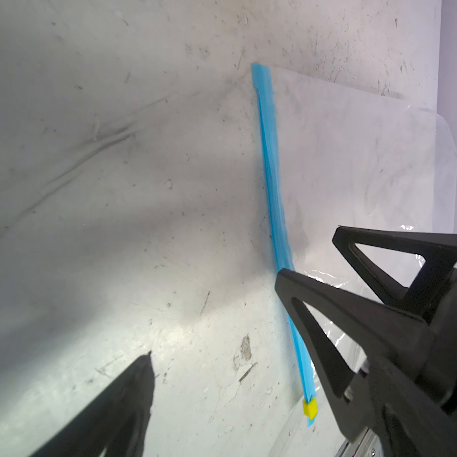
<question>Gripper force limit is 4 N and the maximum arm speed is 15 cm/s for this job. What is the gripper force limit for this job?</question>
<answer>4 N</answer>
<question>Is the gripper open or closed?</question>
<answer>The gripper is open.</answer>
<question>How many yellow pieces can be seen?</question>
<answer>Just one.</answer>
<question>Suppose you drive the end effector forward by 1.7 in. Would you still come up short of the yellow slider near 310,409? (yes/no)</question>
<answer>Yes.</answer>
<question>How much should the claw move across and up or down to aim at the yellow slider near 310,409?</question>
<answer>1.7 in right and 6.4 in down should do it.</answer>
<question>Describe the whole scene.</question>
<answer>A clear plastic bag with a blue zip strip and a small yellow piece at one end of the strip lies on a scuffed, pale surface. Black gripper fingers reach in from the lower part of the view, with one over the bag.</answer>
